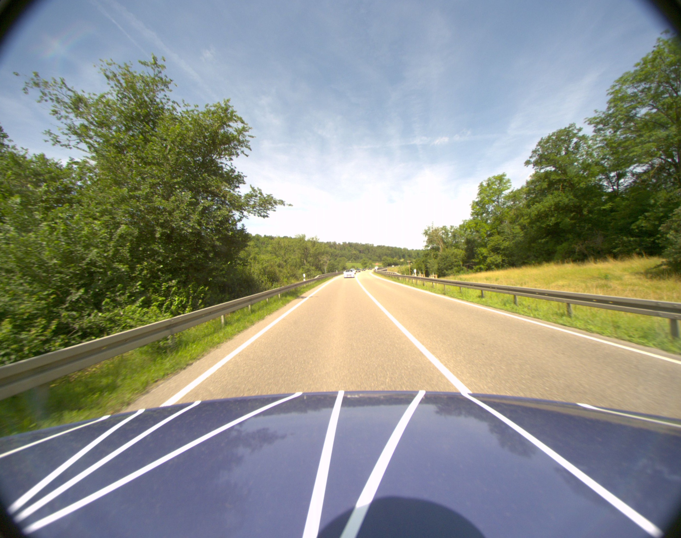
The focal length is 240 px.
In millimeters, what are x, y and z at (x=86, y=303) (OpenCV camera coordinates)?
(-6854, 854, 6424)

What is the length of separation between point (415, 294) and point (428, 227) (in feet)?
208

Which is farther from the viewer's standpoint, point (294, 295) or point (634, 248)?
point (634, 248)

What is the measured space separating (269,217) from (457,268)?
60.3 m

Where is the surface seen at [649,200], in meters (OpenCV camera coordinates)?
(32.00, -7.37, 24.89)

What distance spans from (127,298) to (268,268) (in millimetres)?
15601

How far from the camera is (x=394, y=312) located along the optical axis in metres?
9.08

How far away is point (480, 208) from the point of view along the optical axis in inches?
2257

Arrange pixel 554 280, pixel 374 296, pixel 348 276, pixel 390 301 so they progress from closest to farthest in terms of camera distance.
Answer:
pixel 390 301 → pixel 374 296 → pixel 554 280 → pixel 348 276

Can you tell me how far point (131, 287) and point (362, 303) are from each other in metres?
8.81

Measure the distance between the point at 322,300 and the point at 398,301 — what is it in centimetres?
409

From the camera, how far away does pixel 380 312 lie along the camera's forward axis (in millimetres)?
9090

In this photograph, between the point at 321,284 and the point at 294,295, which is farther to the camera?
the point at 321,284

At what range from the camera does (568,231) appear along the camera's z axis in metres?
36.5

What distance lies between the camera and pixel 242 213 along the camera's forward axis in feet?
39.7

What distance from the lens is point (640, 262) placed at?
21.5 m

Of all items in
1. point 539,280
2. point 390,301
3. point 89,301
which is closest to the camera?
point 89,301

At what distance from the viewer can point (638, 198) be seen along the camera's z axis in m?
26.8

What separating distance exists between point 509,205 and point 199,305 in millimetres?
72448

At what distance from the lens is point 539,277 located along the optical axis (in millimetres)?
27106

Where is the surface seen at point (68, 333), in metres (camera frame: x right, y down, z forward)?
(-6.59, 1.49, 5.77)

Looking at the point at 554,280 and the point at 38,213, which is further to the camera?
the point at 554,280

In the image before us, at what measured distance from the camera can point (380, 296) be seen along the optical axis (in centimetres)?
1446
